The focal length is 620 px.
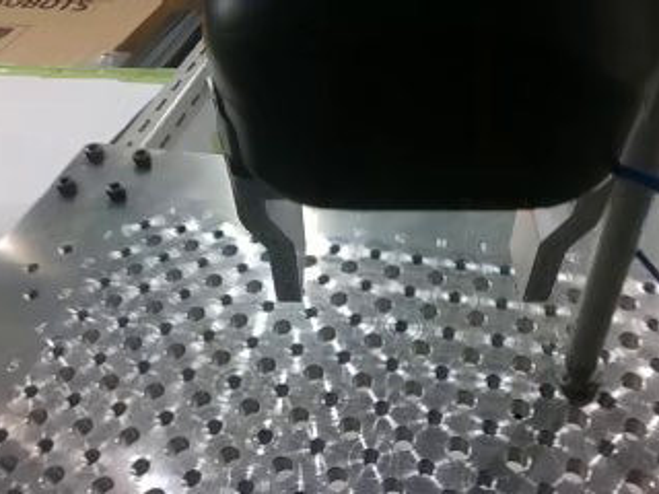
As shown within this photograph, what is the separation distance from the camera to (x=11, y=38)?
106.5 centimetres

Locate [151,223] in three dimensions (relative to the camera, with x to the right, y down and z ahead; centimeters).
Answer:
(-9.1, -1.2, 32.6)

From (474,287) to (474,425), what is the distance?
68mm

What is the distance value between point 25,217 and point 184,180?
0.274 feet

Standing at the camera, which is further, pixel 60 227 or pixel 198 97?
pixel 198 97

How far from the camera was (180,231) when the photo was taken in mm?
320

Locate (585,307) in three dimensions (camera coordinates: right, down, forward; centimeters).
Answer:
(8.6, 2.0, 20.5)

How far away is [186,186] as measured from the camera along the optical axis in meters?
0.345

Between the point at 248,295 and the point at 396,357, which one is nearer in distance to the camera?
the point at 396,357

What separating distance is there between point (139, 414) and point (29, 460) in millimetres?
41

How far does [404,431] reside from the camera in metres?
0.227

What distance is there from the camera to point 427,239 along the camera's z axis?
29.6 cm

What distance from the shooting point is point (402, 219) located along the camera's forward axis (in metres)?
0.308

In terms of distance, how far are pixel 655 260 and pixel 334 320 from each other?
145 mm

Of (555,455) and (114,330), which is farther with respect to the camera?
(114,330)

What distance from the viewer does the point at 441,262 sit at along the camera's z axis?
285 mm

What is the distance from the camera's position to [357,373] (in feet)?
0.811

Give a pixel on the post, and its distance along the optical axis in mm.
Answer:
(604,268), 191 mm
